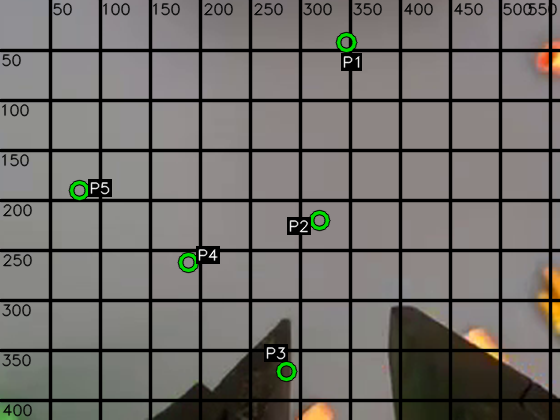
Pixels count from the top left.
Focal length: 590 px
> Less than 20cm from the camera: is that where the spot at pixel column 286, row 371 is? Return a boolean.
True
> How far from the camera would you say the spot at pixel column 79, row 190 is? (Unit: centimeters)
22.6
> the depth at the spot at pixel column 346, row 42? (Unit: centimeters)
24.2
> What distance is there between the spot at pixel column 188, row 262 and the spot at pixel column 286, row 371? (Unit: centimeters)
14.6
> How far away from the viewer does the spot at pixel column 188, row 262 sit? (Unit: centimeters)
22.8
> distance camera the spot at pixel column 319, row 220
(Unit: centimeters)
23.5
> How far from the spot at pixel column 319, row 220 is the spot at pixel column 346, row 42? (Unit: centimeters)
7.4
